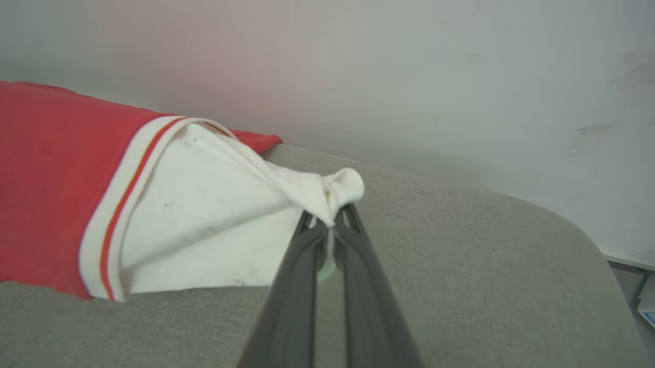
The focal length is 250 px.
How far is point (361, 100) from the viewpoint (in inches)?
14.78

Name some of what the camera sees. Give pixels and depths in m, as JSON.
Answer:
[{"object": "pale wall", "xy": [409, 76], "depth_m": 0.333}]

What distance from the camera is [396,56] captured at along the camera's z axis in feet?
1.032

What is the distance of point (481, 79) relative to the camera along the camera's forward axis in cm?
31.8

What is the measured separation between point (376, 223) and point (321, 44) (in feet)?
0.774

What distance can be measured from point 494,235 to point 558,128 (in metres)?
0.237

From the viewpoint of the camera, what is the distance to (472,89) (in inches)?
13.06

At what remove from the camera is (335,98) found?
38.1cm

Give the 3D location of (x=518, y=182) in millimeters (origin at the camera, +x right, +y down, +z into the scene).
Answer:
(353, 2, 450)

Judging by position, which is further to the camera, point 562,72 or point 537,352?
point 562,72

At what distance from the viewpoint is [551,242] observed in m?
0.267

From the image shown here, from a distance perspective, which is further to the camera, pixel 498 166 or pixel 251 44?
pixel 498 166

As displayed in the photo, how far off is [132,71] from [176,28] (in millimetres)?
137

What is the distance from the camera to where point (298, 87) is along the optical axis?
374mm

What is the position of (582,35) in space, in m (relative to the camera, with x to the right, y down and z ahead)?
(0.281, -0.160, 0.255)

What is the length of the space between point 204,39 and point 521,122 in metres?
0.466

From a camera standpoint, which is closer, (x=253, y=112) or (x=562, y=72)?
(x=562, y=72)

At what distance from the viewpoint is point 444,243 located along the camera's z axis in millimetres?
236
